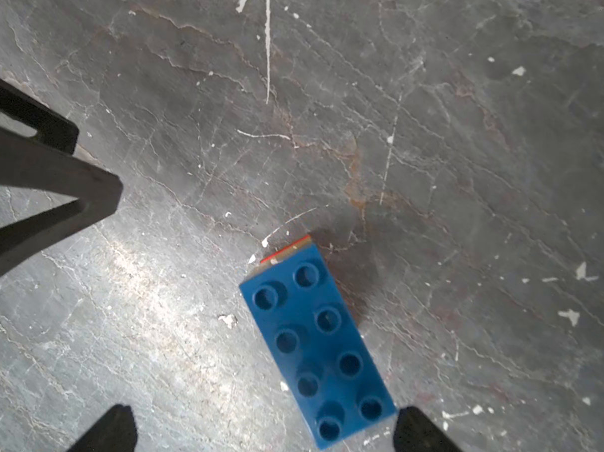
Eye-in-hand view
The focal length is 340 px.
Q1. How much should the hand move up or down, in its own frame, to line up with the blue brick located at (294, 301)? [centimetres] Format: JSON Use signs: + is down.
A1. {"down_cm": -1.2}

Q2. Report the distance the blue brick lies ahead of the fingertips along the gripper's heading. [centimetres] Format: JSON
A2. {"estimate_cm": 3.4}

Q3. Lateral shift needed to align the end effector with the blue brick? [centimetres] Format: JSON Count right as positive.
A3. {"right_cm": 0.8}

